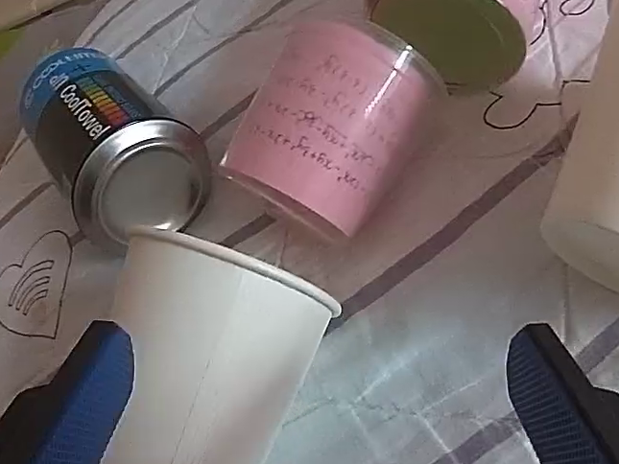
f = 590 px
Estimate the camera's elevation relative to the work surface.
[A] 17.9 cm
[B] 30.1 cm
[A]
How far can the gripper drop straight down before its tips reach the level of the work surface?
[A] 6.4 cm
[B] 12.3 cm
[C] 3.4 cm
[A]
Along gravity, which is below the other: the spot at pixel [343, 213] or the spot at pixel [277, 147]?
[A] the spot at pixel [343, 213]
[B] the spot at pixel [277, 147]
[A]
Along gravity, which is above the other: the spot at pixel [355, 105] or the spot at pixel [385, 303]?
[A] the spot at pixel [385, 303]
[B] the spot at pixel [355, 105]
[B]
